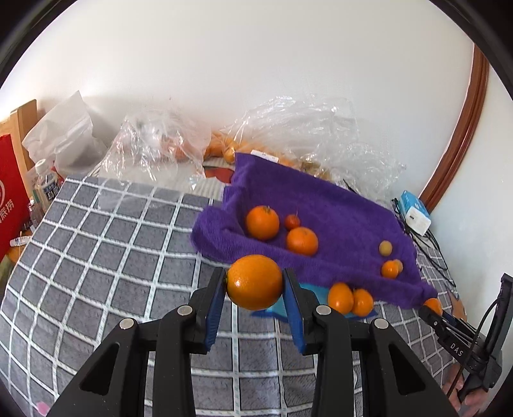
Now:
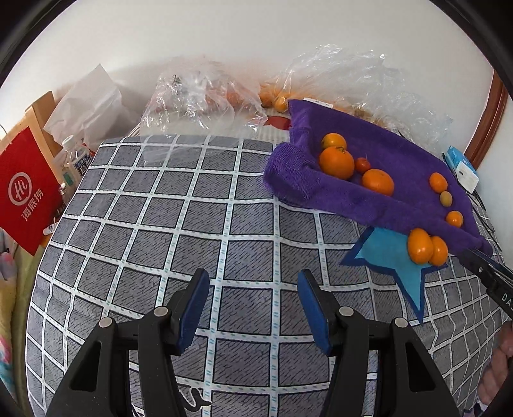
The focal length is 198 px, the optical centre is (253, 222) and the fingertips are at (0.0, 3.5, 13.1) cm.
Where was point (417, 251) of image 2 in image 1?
[335, 304]
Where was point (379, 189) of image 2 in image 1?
[299, 249]
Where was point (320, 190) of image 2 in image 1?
[237, 250]
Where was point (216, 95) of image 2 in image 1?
[168, 147]
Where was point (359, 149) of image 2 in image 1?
[298, 202]
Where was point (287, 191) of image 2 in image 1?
[210, 249]
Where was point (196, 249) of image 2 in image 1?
[131, 292]
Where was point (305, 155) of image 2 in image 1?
[227, 218]
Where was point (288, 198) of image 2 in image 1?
[211, 255]
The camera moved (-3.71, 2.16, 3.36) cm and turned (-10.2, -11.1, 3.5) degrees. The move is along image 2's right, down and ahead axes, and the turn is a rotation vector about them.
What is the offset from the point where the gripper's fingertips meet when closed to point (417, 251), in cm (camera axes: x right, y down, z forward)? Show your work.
Match in image 1: (335, 304)
Lens distortion: too large to triangulate
Estimated depth: about 15.0 cm
Right of the camera: about 16.9 cm
Down from the camera: about 2.9 cm
Offset = (right, down, depth) - fingertips = (16.9, 2.9, 15.0) - (0.0, 3.5, 13.1) = (16.9, -0.6, 1.9) cm
Is that point where the fingertips would close? no
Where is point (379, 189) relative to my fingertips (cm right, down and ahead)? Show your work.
Match in image 1: (299, 249)
Lens distortion: too large to triangulate
Estimated depth: about 18.1 cm
Right of the camera: about 13.6 cm
Down from the camera: about -3.6 cm
Offset = (right, down, depth) - fingertips = (13.6, -3.6, 18.1) - (0.0, 3.5, 13.1) = (13.6, -7.1, 5.0) cm
Is that point where the fingertips would close? no
